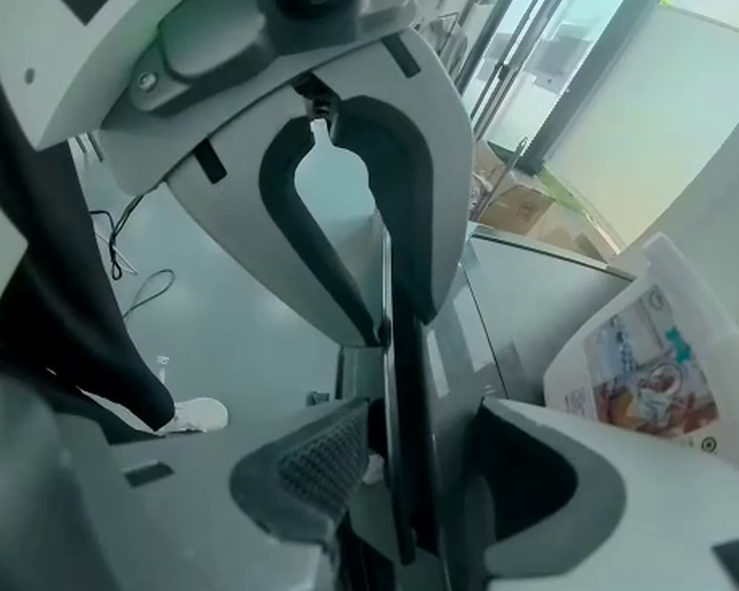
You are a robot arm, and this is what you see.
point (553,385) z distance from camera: 97 mm.
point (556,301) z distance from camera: 164 mm.
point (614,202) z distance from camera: 723 mm.
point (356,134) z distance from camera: 95 mm.
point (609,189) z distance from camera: 736 mm.
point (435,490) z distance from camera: 77 mm.
